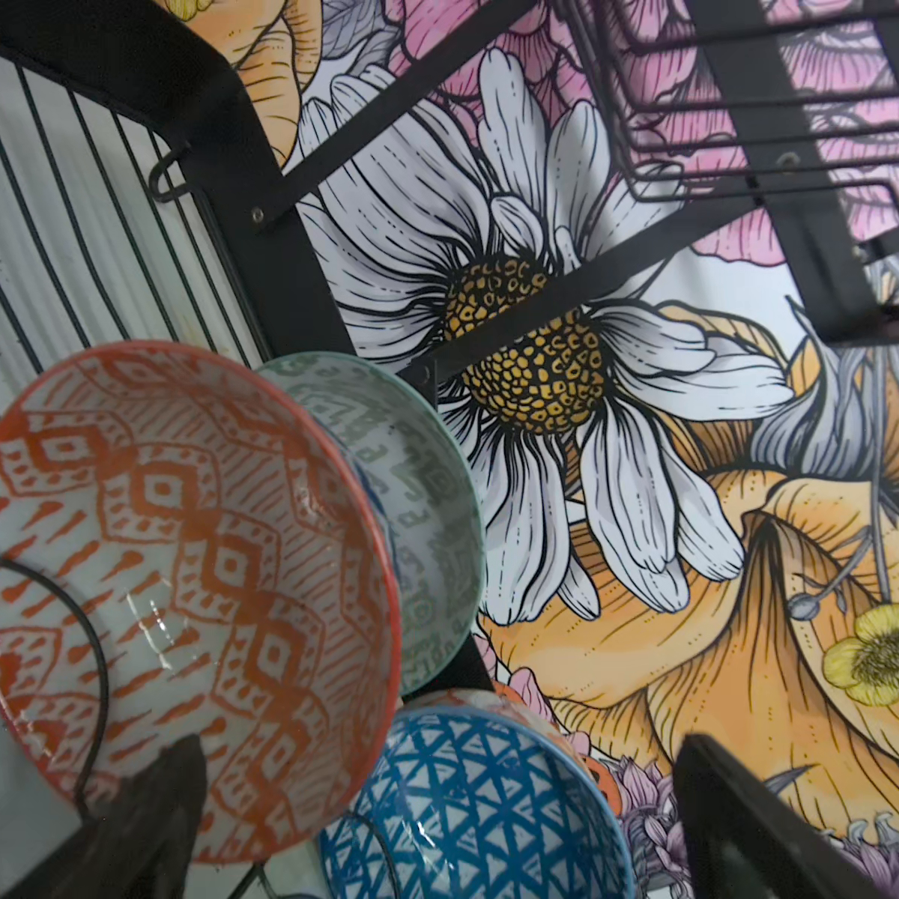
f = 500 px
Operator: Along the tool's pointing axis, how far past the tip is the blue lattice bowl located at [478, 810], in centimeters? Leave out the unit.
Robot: 8.1
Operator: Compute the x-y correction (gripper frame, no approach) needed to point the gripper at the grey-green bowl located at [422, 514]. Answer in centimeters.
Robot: 0.6 to the left, then 2.2 down
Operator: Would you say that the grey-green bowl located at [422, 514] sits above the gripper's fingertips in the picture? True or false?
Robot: True
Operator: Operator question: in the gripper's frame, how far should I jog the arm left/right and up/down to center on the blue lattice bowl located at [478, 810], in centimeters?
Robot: 1.9 to the right, then 14.5 down
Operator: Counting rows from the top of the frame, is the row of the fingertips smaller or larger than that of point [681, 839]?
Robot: Smaller
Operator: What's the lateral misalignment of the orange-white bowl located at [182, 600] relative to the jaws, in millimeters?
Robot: 82 to the left
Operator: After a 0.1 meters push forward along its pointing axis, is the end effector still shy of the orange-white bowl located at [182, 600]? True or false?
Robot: False
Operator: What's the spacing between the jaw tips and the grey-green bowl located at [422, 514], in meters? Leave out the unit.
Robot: 0.125
